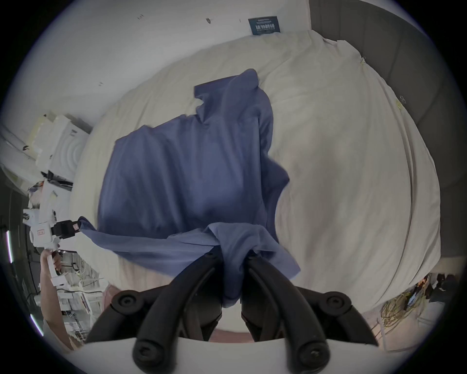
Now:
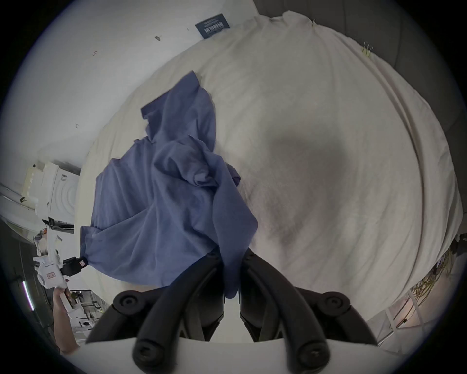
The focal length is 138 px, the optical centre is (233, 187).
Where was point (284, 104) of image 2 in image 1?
[330, 132]
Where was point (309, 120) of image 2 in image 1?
[345, 151]
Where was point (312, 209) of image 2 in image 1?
[334, 216]
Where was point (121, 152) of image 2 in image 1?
[156, 121]
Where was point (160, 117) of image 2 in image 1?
[215, 102]
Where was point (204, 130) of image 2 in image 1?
[262, 131]
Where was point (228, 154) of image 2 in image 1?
[281, 158]
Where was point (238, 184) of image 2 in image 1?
[285, 185]
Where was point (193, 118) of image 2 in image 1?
[254, 116]
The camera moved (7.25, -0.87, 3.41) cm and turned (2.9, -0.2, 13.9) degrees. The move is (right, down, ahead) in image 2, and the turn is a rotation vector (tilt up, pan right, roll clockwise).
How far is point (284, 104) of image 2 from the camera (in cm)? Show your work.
In image 1: (330, 132)
Lens distortion: too large to triangulate
Estimated depth ≈ 16.0 cm
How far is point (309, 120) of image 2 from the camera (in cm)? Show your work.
In image 1: (345, 151)
Lens distortion: too large to triangulate
Estimated depth ≈ 14.3 cm
